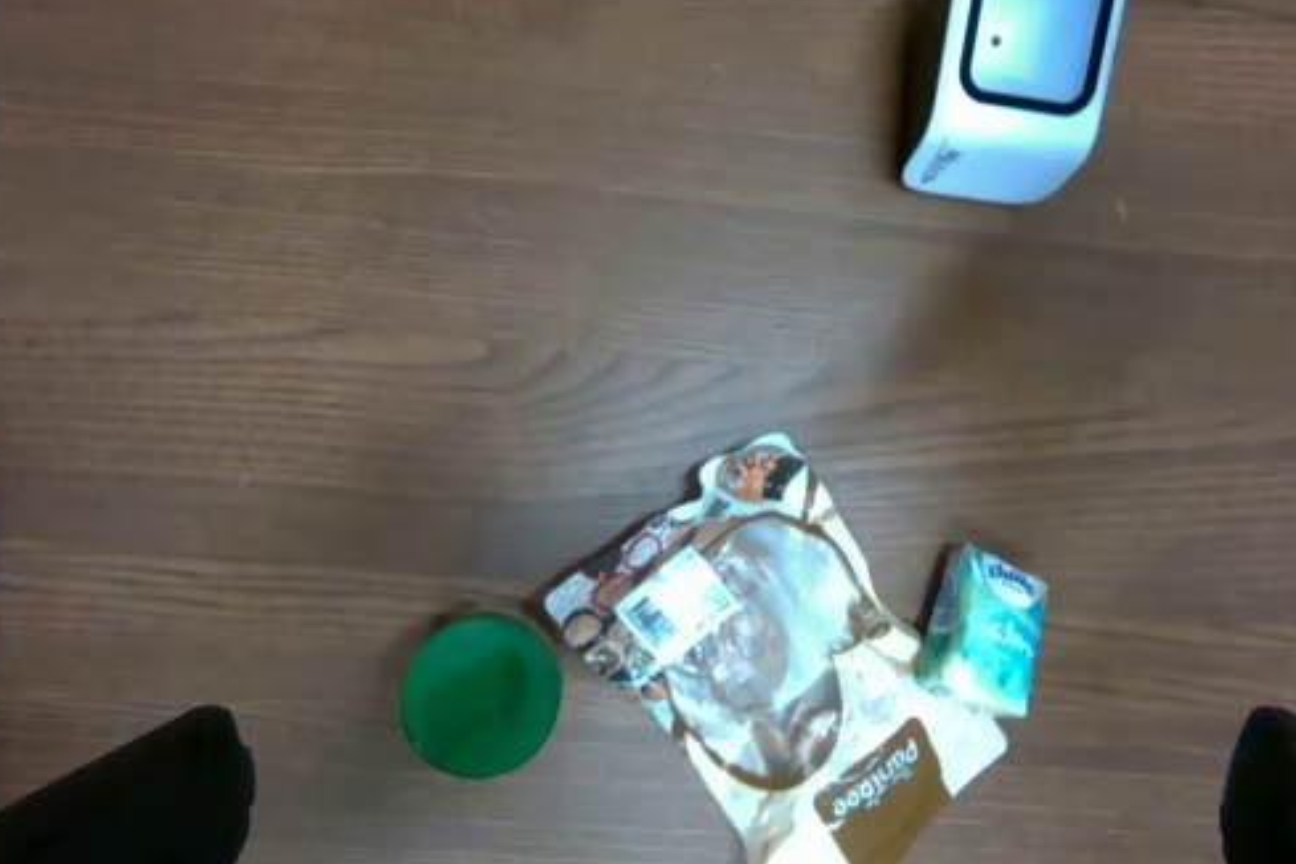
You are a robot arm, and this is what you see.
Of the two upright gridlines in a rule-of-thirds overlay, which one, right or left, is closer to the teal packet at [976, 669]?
Right.

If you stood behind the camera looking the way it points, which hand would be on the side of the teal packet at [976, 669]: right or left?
Right.

